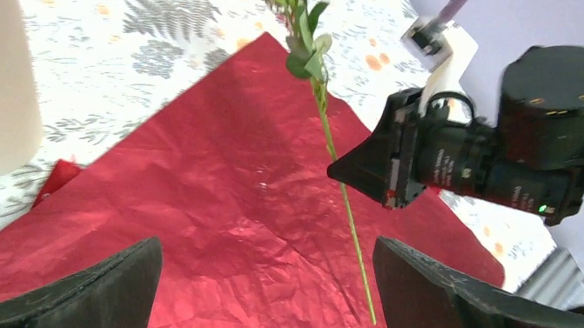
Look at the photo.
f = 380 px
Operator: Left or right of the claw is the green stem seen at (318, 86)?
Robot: Hmm, right.
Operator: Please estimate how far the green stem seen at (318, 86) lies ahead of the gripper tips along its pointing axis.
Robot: Roughly 25.4 cm.
